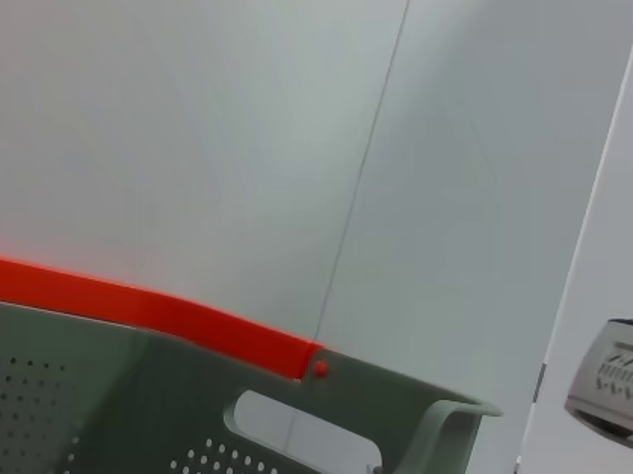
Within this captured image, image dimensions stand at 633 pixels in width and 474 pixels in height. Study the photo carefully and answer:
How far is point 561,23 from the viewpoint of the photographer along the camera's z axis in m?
0.869

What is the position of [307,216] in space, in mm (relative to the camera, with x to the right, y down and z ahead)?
(-7, -15, 667)

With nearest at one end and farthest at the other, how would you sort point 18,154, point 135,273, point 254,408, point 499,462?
point 18,154 < point 135,273 < point 254,408 < point 499,462

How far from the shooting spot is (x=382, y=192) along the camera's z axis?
727 millimetres

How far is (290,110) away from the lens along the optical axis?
2.079 feet

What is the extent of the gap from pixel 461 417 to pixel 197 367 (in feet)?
0.691

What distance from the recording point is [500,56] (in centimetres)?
80.8

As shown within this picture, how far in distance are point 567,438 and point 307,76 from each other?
1.707 ft

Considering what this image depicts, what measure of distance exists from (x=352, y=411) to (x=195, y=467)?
111 mm

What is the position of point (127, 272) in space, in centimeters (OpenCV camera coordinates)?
(-11.6, 2.2, 55.8)

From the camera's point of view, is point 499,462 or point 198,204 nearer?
point 198,204

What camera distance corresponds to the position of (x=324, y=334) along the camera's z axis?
709 millimetres

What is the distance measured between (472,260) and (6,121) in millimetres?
480

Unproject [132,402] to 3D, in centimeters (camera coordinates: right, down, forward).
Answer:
(-11.0, 9.9, 54.1)

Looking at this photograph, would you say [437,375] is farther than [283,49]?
Yes

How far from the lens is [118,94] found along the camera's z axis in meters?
0.527

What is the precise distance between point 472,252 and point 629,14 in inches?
12.48

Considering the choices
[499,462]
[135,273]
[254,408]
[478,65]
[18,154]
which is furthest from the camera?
[499,462]

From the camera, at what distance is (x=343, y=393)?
48.1 centimetres

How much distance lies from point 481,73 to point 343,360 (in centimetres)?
38.6

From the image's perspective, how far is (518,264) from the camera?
903 millimetres

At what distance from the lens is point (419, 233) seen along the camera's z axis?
0.774 meters

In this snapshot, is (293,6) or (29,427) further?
(293,6)
